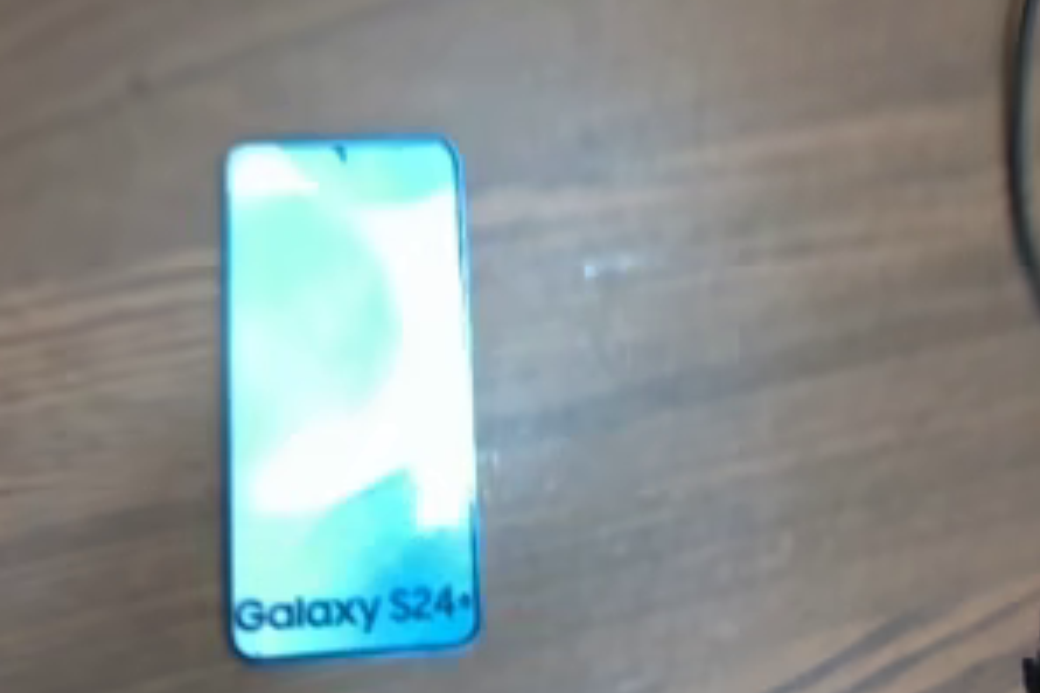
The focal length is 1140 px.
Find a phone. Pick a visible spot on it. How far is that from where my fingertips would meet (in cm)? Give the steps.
Where the fingertips would meet: at (506, 629), depth ≈ 9.5 cm
Phone: at (355, 544), depth ≈ 34.4 cm
Ahead = object depth - fingertip depth = 34.4 - 9.5 = 24.9 cm
Right of the fingertips ≈ -4.8 cm
Down from the fingertips ≈ 6.2 cm
Total distance = sqrt(ahead^2 + right^2 + down^2) = sqrt(24.9^2 + (-4.8)^2 + 6.2^2) = 26.1 cm
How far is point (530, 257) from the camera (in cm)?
37.4
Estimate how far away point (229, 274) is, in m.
0.356
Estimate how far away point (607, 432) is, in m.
0.366
